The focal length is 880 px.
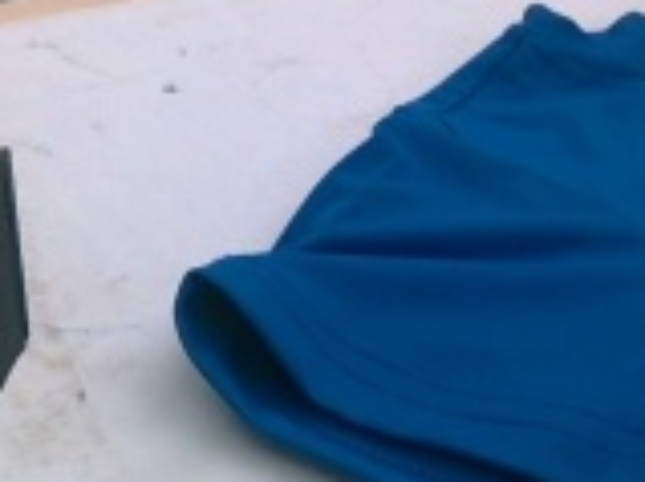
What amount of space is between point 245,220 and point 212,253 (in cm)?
1.7

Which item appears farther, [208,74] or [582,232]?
[208,74]

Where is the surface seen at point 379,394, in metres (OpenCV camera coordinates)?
(0.011, 0.031, 0.180)

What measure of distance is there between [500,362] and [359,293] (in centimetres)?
3.3

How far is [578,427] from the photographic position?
0.177m

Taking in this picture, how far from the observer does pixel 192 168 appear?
0.842 feet

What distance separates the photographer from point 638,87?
31.5cm

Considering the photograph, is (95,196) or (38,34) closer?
(95,196)

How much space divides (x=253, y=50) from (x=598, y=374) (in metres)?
0.196

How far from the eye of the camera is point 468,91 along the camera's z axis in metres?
0.301

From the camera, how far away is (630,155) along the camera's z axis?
272 mm

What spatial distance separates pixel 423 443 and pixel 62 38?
23.7 centimetres

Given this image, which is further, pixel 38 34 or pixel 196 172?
pixel 38 34

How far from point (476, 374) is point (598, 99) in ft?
0.498

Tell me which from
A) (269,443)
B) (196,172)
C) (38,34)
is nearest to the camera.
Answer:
(269,443)

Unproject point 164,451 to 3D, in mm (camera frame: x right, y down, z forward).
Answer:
(-30, 40, 166)

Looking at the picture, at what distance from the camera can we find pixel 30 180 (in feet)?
0.805

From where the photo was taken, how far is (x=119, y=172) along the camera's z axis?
0.253m

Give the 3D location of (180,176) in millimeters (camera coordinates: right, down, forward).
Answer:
(-41, -19, 252)

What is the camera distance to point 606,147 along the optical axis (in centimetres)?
27.6

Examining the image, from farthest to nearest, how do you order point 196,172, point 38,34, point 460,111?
point 38,34
point 460,111
point 196,172

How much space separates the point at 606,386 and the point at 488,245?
0.045 meters

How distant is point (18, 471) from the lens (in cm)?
16.0
